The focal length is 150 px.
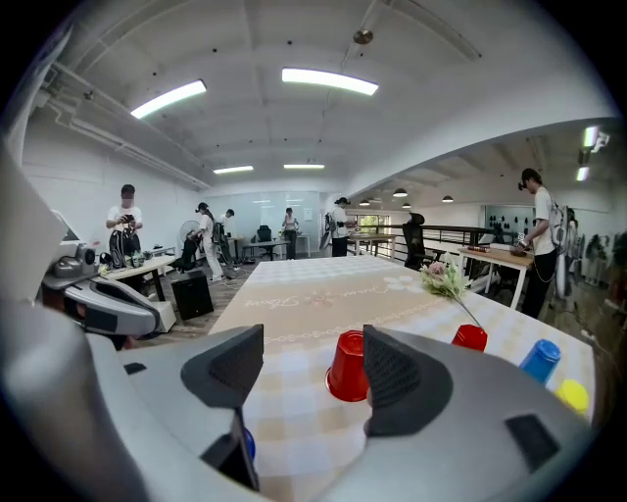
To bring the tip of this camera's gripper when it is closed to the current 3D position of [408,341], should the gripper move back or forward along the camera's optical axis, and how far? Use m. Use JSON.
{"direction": "back", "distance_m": 0.049}

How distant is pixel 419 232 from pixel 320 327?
2152 mm

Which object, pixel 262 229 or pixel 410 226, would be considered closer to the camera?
pixel 410 226

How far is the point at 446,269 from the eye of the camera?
406 millimetres

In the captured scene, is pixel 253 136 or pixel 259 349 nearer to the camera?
pixel 259 349

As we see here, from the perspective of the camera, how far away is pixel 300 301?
427 mm

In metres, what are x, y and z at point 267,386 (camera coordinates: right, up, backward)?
(-0.063, -0.187, -0.165)

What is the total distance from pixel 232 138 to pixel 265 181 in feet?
5.483

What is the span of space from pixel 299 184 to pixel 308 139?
1.461 metres

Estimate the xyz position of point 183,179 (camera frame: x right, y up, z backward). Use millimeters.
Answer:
(-3859, 2254, -3327)

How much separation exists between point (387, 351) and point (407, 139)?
3483mm

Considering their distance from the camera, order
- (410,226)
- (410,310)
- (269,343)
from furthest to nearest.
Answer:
(410,226)
(410,310)
(269,343)

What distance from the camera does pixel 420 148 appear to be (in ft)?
6.189

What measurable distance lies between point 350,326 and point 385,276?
0.376m

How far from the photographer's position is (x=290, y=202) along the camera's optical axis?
185.80 inches

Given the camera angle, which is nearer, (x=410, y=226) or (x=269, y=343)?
(x=269, y=343)

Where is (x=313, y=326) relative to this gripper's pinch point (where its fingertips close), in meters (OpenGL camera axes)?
(0.008, -0.106, -0.202)

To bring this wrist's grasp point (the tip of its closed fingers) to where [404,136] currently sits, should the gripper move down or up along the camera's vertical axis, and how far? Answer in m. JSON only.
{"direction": "up", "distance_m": 2.333}

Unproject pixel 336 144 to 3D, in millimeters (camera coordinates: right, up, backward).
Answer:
(722, 3327, -3835)

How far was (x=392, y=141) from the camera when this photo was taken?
8.064 feet

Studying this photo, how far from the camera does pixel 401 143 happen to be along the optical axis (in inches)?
89.12

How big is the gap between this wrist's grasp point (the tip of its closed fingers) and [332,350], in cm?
18.1

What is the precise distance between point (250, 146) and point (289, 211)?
236.0 centimetres

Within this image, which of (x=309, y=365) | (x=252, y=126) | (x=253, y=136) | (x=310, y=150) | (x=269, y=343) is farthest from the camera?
(x=310, y=150)

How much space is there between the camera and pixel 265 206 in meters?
4.639

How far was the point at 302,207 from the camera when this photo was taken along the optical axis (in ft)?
15.694

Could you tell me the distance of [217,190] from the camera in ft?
14.302
